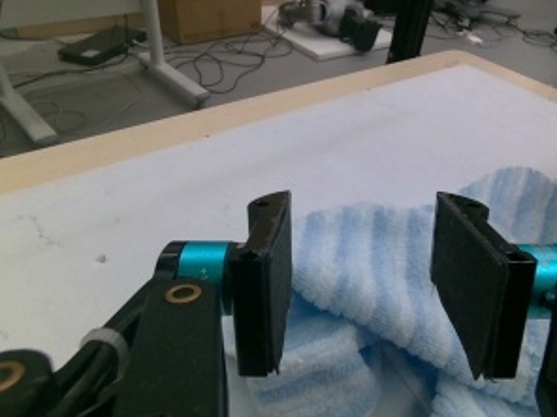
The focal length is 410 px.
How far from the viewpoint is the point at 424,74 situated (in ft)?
1.771

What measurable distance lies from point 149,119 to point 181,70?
0.500m

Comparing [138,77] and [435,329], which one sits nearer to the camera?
[435,329]

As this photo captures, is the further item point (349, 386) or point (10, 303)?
point (10, 303)

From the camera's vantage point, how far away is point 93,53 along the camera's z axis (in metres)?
2.019

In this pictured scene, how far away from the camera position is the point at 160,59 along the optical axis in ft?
6.238

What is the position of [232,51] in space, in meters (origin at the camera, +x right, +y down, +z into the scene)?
(-0.245, -0.858, 2.265)

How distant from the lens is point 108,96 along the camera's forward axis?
1789mm

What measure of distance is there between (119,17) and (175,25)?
27.7 cm

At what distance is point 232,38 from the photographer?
2427 millimetres

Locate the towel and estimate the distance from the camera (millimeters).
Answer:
(367, 271), 192 millimeters

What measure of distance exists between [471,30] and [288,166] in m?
3.187

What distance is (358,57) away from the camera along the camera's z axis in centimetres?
232.1

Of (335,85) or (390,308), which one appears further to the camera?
(335,85)

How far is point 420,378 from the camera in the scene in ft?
0.654

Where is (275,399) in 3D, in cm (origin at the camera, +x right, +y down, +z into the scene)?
(-0.1, 8.3, 17.9)

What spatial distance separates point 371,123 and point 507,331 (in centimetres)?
35.0

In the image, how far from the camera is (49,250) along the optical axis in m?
0.261
